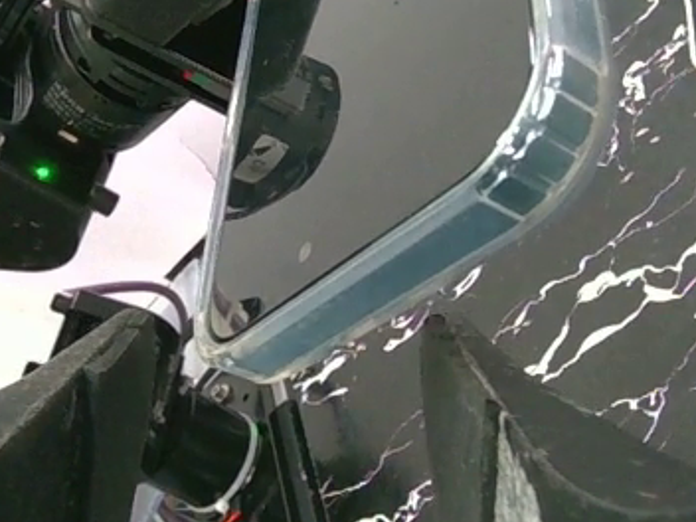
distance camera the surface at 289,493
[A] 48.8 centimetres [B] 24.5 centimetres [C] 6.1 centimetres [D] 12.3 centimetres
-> A
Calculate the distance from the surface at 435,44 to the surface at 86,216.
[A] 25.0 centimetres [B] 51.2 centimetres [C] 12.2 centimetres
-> A
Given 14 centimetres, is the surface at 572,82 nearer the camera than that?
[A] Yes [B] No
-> A
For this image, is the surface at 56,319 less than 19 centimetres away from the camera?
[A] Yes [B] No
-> B
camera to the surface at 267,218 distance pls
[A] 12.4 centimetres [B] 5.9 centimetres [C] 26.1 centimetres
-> A
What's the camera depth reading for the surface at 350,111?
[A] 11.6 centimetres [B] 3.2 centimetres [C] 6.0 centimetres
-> A
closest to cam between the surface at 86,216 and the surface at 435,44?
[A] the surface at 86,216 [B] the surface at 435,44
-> B
